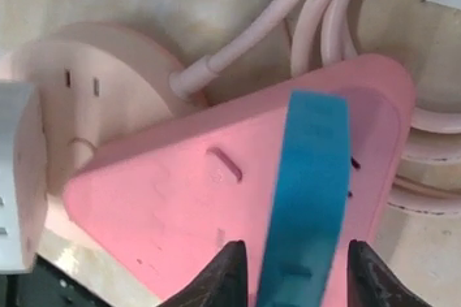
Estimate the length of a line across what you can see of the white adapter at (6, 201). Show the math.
Physical size ≈ 7.0 cm
Opposite edges: (1, 80), (10, 271)
Size in the image = √((10 - 1)² + (271 - 80)²) = 191 px
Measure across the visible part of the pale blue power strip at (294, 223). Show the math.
Physical size ≈ 1.6 cm
Opposite edges: (269, 219), (339, 231)
Size in the image = √((339 - 269)² + (231 - 219)²) = 71 px
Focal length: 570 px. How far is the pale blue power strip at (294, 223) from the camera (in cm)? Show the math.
Distance from the camera = focal length × physical size / size in the image = 570 × 1.6 / 71 = 12.8 cm
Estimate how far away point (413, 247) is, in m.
0.230
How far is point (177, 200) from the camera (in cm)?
19.9
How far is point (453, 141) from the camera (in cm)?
20.8
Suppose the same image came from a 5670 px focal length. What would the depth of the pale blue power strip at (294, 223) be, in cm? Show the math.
Distance from the camera = focal length × physical size / size in the image = 5670 × 1.6 / 71 = 127.8 cm
